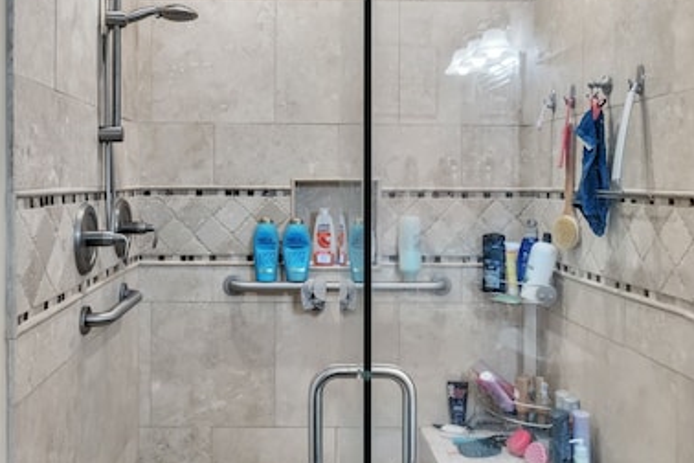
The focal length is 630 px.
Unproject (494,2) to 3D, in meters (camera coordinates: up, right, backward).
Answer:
(0.65, 0.42, -1.83)

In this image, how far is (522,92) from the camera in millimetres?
1835

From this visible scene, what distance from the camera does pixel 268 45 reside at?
2.35 m

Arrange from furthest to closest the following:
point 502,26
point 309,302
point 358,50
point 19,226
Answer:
point 309,302, point 502,26, point 358,50, point 19,226

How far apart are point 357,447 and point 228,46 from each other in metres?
1.58

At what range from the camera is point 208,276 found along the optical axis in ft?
7.80

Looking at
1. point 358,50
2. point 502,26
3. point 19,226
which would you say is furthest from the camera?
point 502,26

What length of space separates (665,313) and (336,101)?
51.0 inches

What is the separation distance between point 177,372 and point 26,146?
1272 millimetres

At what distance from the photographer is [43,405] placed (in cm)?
143

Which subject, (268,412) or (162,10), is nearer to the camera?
(162,10)

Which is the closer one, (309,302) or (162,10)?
(162,10)

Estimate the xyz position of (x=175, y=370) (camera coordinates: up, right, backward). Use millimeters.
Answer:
(-526, -655, -2360)

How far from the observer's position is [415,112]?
183 cm

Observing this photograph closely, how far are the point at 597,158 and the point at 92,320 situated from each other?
142cm

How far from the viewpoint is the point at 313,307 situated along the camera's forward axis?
2.37 meters

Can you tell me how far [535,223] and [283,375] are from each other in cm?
111

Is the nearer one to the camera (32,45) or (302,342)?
(32,45)

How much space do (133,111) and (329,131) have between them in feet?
2.41

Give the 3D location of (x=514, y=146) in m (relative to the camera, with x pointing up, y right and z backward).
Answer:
(0.24, 0.47, -1.84)

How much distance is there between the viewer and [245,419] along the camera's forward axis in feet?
7.84

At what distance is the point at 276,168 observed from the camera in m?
2.38

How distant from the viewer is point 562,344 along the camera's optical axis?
1.80 meters
